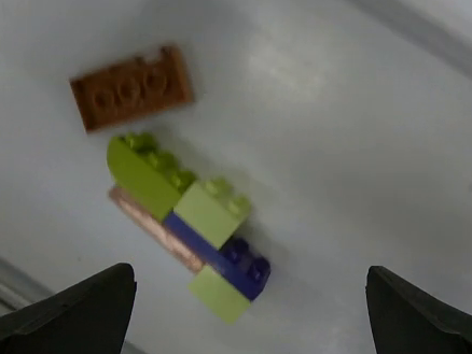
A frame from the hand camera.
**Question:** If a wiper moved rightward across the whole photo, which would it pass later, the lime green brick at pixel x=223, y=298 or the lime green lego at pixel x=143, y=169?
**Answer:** the lime green brick

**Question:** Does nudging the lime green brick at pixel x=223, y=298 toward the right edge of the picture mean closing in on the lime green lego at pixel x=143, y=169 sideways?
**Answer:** no

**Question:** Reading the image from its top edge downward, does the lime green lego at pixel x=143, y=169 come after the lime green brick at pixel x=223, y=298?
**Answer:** no

